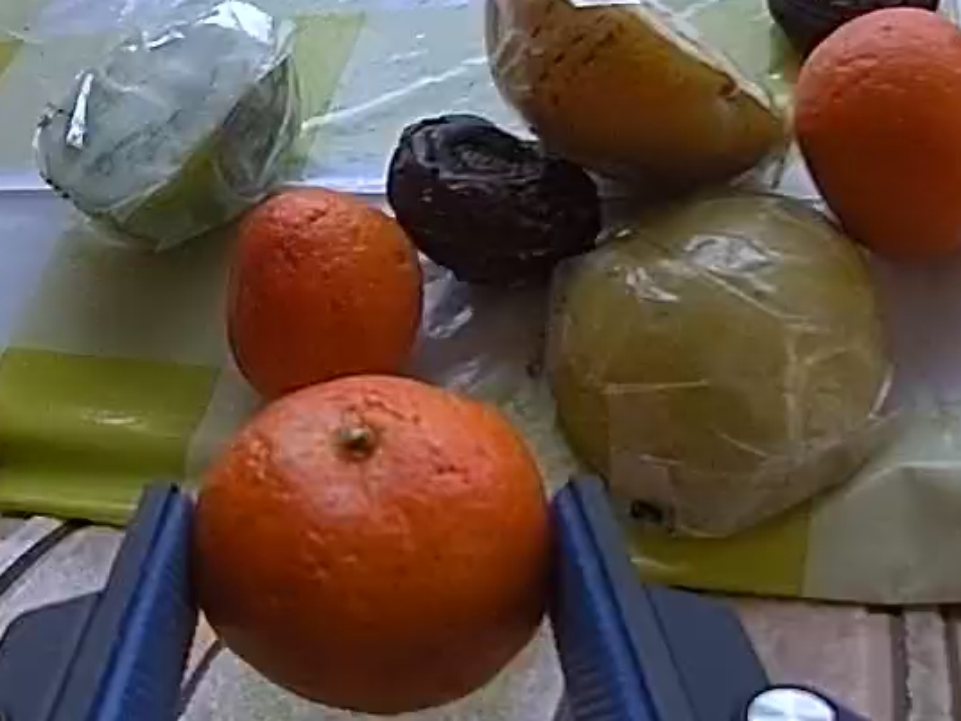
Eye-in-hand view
Tell me if the wrapped yellow-green pear at 716,363 is up or down from the wrapped brownish pear at 635,72 in this photo. -> Down.
Moving the orange mandarin at 370,537 toward the wrapped brownish pear at 635,72: is that a move to the left or to the right in this view? -> Right.
Relative to the orange mandarin at 370,537, is the wrapped brownish pear at 635,72 closer to or farther from the camera? -> Farther.
Pretend the robot grabs the wrapped yellow-green pear at 716,363 and brings it to the orange mandarin at 370,537. Does the gripper carry it left or right in the frame? -> Left.
In the wrist camera image, which vertical direction is the orange mandarin at 370,537 from the wrapped brownish pear at 635,72? Reply with down or up. -> Down.
The orange mandarin at 370,537 is the goal; which way does the wrapped yellow-green pear at 716,363 move relative to the camera: farther or closer? -> Closer.
